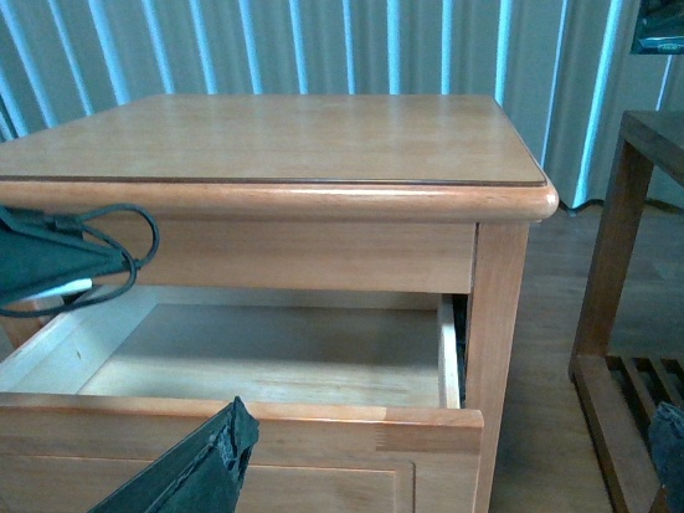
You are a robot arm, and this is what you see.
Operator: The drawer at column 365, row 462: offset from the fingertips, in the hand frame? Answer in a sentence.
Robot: The end effector reaches the drawer at column 365, row 462 with its fingertips after moving 1.1 inches left, 6.3 inches down and 5.2 inches forward.
